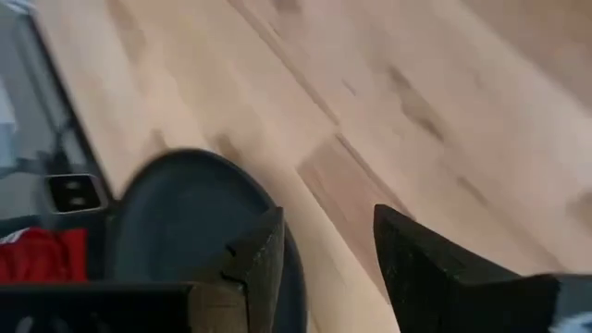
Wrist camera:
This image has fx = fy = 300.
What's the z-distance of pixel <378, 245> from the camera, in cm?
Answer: About 9.8 cm
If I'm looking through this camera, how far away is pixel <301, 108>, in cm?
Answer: About 21.4 cm
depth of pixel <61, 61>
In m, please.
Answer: About 0.371 m
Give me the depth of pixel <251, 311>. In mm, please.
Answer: About 62 mm
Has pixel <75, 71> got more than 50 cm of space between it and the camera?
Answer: Nope
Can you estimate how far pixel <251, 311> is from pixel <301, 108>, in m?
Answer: About 0.168 m
